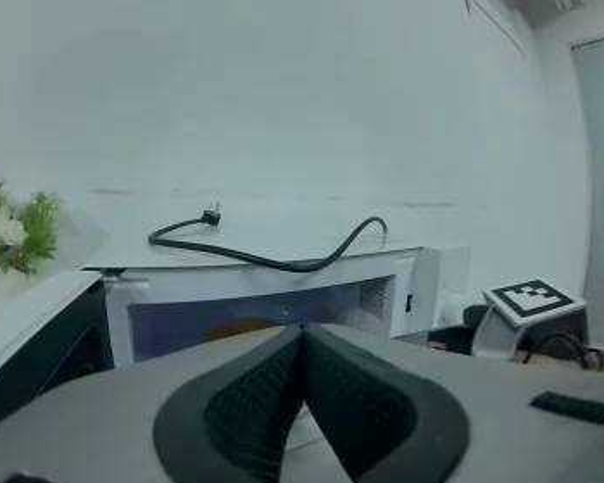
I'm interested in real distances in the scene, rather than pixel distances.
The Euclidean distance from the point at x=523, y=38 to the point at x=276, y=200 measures 104.7 inches.
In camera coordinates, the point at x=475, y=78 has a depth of 37.1 inches.
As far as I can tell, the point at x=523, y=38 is 54.3 inches from the camera.
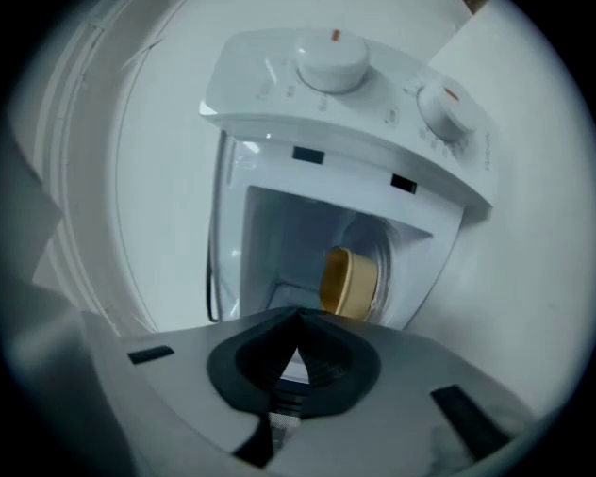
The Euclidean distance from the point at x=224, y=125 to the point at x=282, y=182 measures 3.0 inches.
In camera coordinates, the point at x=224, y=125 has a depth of 3.9 inches.
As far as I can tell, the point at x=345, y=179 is 4.4 inches from the camera.
